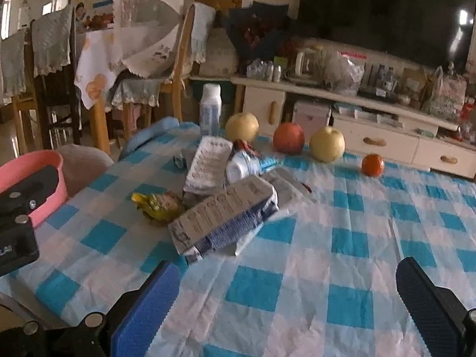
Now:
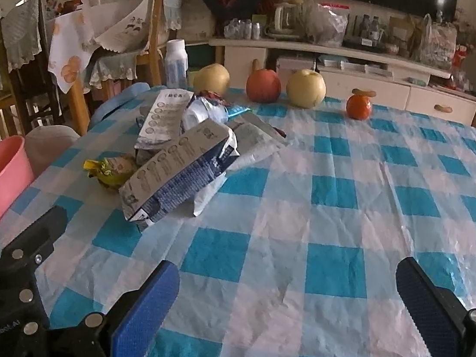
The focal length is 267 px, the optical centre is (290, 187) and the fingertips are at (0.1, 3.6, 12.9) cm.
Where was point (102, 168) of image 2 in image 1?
[150, 203]
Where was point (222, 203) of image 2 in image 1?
[258, 246]
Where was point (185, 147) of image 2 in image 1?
[233, 198]
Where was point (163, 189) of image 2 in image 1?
[215, 232]
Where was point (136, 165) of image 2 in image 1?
[182, 205]
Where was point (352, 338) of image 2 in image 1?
out of view
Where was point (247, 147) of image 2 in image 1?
[283, 202]
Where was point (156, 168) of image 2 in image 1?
[206, 212]
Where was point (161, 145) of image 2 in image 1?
[208, 191]
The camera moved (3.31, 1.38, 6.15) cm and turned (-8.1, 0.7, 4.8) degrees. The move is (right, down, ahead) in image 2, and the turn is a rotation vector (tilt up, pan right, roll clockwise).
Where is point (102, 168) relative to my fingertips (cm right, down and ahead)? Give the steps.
Match in image 1: (150, 203)
Lens distortion: too large to triangulate
Depth by eye ≈ 25.9 cm
Right of the camera ≈ -22.4 cm
Down from the camera ≈ -2.3 cm
From the fingertips = (right, down, depth) − fingertips = (-22.4, -2.3, 25.9) − (0.1, 3.6, 12.9) = (-22.5, -5.9, 13.0) cm
Between the fingers? no
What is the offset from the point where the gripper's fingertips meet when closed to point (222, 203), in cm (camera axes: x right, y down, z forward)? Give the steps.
Match in image 1: (258, 246)
Lens distortion: small
Corrected for the turn = (258, 246) rotated by (8.1, -0.7, -4.8) degrees = (259, 210)
Parallax in x = 259 − 222 = 37 px
Pixels from centre = 259 − 290 = -31 px
Depth = (focal length × move right − pixels from centre × move ahead) ÷ parallax = (267 × 3.31 − (-31) × 6.15) ÷ 37 = (883.77 − (-190.65)) ÷ 37 = 1074.42 ÷ 37 = 29.0 cm
Right of the camera ≈ -7.5 cm
Down from the camera ≈ 1.8 cm
From the fingertips = (right, down, depth) − fingertips = (-7.5, 1.8, 29.0) − (0.1, 3.6, 12.9) = (-7.6, -1.8, 16.1) cm
Between the fingers? no
